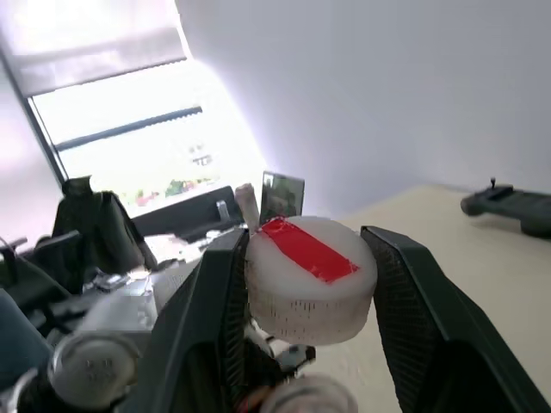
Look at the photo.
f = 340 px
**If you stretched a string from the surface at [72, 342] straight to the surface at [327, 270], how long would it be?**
It comes to 8.7 inches.

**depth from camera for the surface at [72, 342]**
I'd estimate 8.9 inches.

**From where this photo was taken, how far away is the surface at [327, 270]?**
It's roughly 3.2 inches from the lens.

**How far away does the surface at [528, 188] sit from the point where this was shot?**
The surface at [528, 188] sits about 24.8 inches away.

